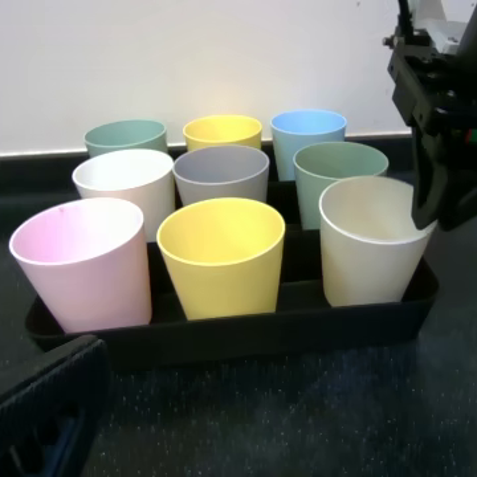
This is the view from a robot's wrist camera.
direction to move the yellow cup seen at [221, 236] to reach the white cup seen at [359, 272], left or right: right
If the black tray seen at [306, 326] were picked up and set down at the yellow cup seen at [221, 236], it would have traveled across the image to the left.
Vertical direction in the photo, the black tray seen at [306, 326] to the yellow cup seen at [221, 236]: up.
